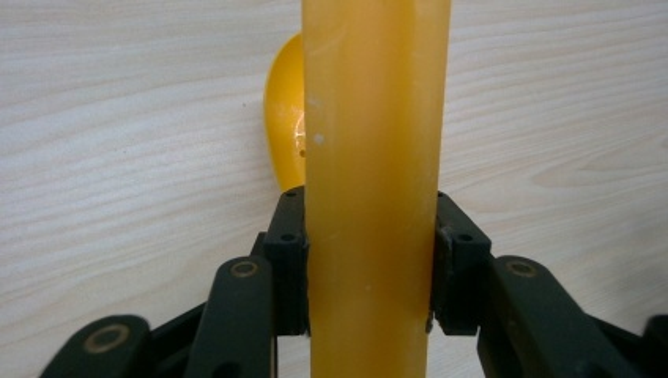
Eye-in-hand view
proximity winner the spot at 52,323 vs the spot at 315,293: spot at 315,293
the spot at 509,271 depth (from camera) (cm): 6.8
measured distance the spot at 52,323 to the spot at 48,243 (cm): 4.2
depth reading for the spot at 48,243 (cm): 18.1
